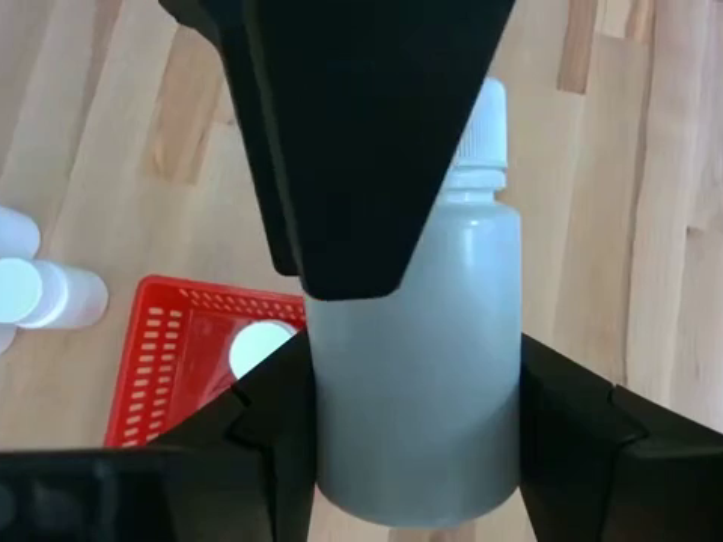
Depth-wise, the point at 283,119 or the point at 610,42: which comes first?

The point at 283,119.

Depth-wise, the point at 178,79 or the point at 499,241: which comes first?

The point at 499,241.

Depth-wise, the point at 588,416 or the point at 613,241: which comes first?

The point at 588,416.

What's the depth to the point at 652,267?

About 34.6 cm.

